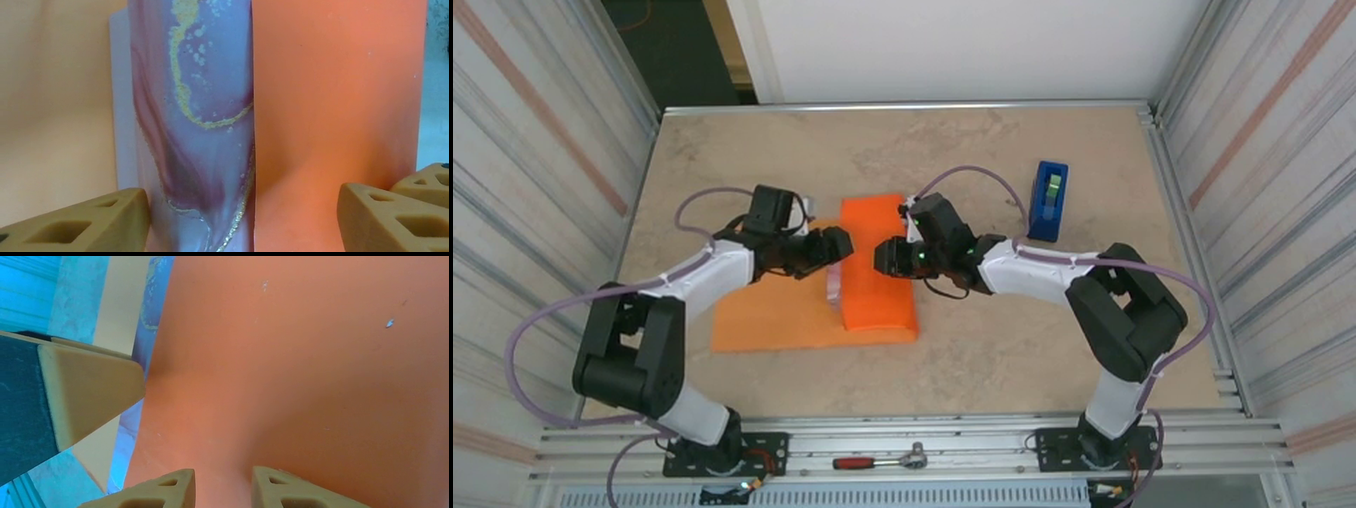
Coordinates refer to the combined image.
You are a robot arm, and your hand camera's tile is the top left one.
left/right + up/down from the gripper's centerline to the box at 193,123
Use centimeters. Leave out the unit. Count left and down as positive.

[1.4, -2.7]

